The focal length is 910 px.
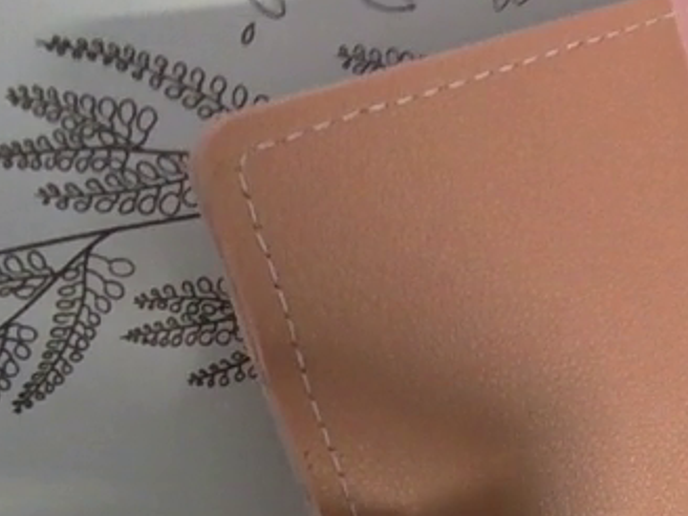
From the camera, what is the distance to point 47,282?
0.095 m

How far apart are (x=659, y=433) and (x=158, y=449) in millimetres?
59

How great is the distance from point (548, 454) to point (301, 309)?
0.116 ft

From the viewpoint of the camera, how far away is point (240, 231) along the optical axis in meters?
0.086

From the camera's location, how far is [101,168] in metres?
0.095

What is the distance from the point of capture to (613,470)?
107 millimetres

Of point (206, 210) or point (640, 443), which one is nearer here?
point (206, 210)

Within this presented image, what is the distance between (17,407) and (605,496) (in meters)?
0.065

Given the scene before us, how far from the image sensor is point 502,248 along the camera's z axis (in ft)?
0.318

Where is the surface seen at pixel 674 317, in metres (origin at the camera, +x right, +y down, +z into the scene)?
(0.041, 0.007, 0.108)

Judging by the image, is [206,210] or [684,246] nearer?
[206,210]

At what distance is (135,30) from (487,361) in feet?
0.159

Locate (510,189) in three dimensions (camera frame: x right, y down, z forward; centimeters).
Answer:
(1.8, -0.7, 9.6)

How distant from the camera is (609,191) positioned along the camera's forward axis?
0.102 metres

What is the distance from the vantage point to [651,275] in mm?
106

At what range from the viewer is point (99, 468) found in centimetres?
9.9

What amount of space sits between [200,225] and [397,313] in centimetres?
2.3

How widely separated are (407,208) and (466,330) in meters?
0.015

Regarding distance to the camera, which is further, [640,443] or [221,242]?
[640,443]

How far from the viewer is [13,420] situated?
0.095m

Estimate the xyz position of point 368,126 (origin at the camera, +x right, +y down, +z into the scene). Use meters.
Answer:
(0.003, -0.013, 0.090)
